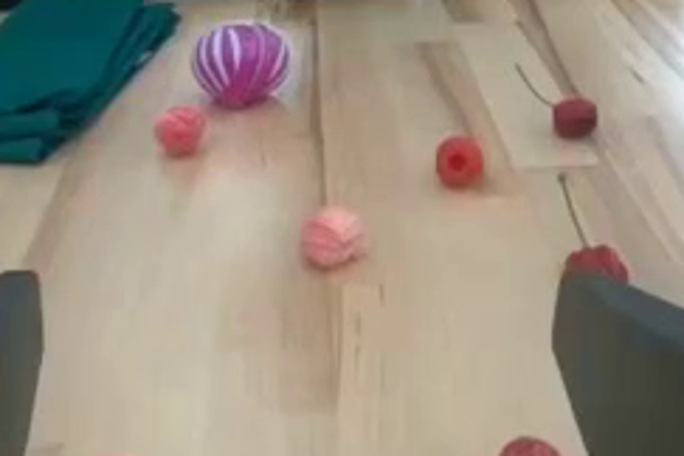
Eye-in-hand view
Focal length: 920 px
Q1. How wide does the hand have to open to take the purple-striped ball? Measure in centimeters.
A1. 5.5

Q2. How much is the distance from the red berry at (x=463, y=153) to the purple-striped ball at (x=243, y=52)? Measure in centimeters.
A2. 14.7

